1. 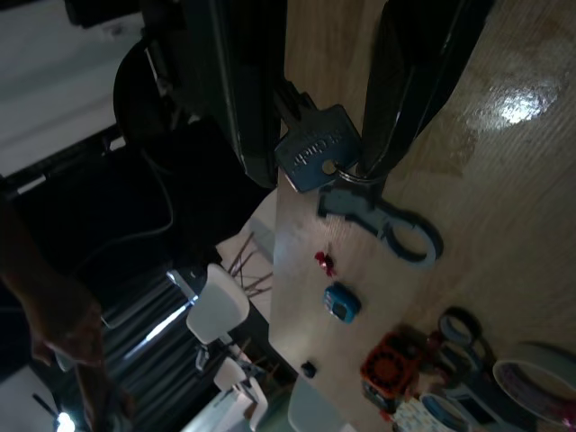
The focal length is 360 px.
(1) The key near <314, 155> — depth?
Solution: 10.2 centimetres.
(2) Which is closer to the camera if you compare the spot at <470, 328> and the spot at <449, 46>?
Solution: The spot at <449, 46>.
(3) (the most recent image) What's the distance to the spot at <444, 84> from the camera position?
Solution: 7.1 centimetres.
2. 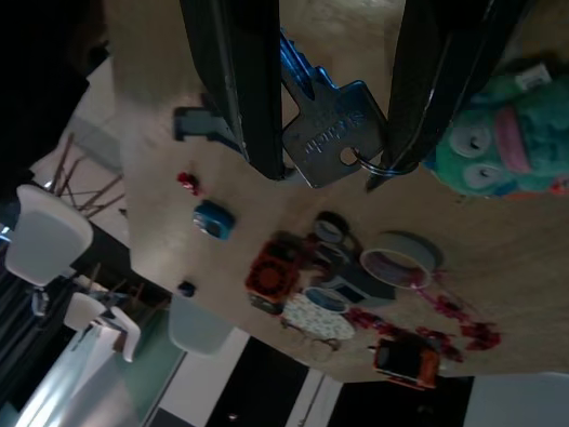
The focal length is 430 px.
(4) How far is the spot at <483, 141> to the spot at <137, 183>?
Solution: 51.0 centimetres.
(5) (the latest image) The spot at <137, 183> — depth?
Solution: 64.6 centimetres.
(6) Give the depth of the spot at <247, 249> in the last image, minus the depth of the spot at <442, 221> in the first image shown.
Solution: 34.1 centimetres.
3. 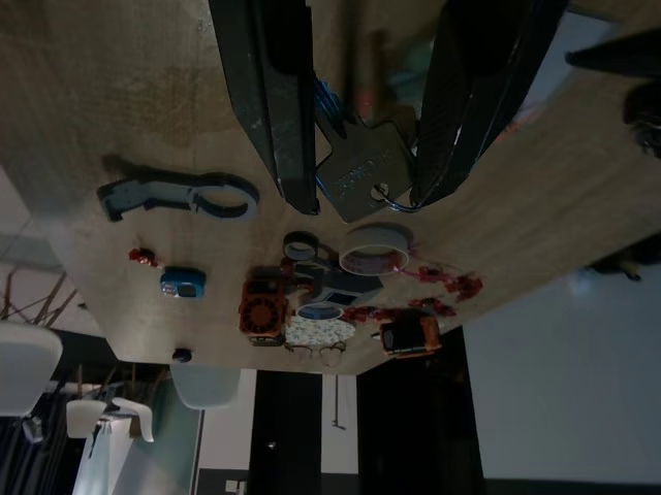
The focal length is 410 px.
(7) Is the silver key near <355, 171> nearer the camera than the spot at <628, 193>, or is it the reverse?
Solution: The silver key near <355, 171>.
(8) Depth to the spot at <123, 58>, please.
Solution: 26.5 centimetres.
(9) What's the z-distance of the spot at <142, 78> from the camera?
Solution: 27.9 centimetres.
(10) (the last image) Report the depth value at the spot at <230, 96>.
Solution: 7.2 centimetres.
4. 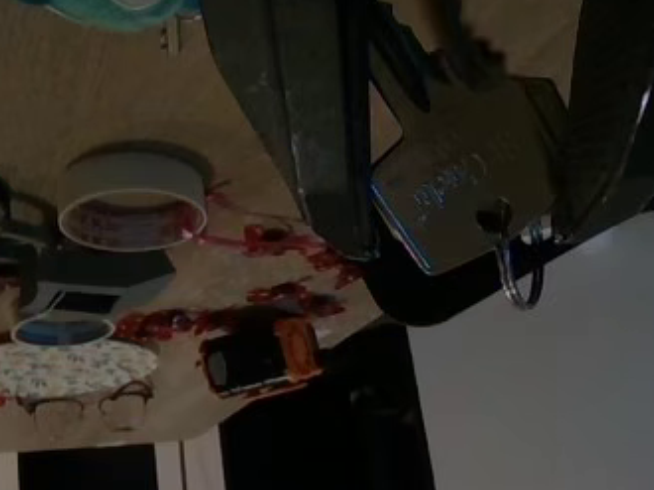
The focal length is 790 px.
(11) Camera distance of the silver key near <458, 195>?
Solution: 11.2 centimetres.
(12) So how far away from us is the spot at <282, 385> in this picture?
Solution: 68.7 centimetres.
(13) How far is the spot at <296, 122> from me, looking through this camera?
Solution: 8.0 centimetres.
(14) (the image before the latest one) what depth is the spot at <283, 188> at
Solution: 9.2 centimetres.
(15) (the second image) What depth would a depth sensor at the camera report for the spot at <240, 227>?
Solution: 62.0 centimetres.
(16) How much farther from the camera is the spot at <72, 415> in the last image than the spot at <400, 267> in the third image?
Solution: 40.6 centimetres.
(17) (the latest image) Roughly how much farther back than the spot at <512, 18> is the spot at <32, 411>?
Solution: 47.2 centimetres.
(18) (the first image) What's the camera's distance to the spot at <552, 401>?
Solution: 35.3 centimetres.
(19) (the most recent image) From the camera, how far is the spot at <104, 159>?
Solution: 43.5 centimetres.
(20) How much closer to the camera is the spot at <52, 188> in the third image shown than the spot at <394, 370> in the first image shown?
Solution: 7.7 centimetres.
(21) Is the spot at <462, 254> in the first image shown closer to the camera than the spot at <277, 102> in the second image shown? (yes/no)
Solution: No.
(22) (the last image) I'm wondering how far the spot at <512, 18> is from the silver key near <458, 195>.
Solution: 29.3 centimetres.
